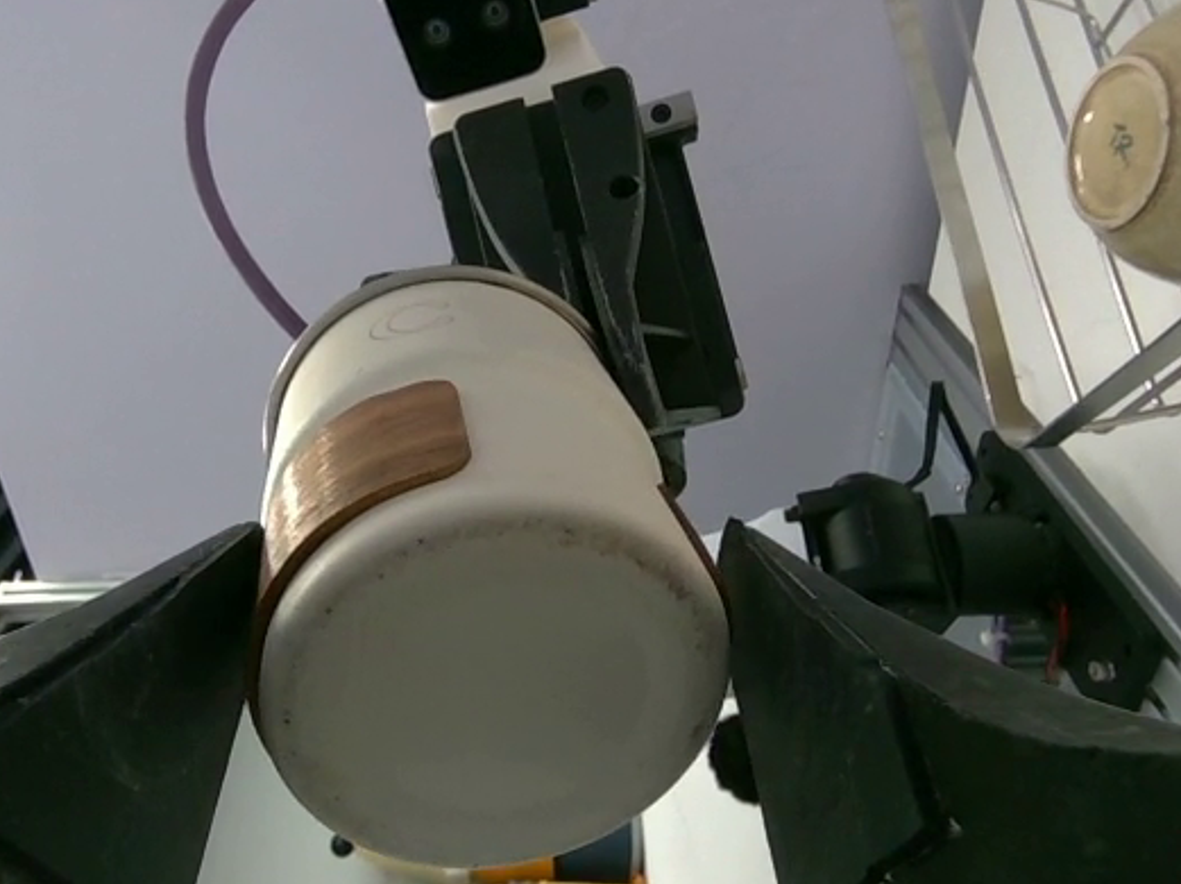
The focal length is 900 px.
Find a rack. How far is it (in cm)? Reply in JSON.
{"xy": [1107, 345], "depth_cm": 47.7}
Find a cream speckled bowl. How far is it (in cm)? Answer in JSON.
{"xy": [1148, 153], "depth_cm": 30.1}
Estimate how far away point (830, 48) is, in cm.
65.0
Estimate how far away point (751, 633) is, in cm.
12.3
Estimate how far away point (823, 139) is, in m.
0.686
